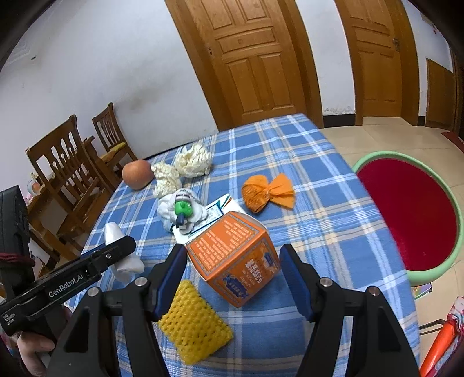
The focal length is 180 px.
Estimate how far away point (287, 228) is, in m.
0.192
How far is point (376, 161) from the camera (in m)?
0.244
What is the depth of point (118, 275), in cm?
14.1
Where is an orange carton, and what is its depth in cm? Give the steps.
Location: (234, 254)
Endpoints: (206, 282), (265, 228)
Size in the image = sqrt((265 - 206)^2 + (282 - 228)^2) = 80 px
Actual size ≈ 4.8 cm
Depth = focal length * actual size / size in the image = 180 * 4.8 / 80 = 10.8 cm
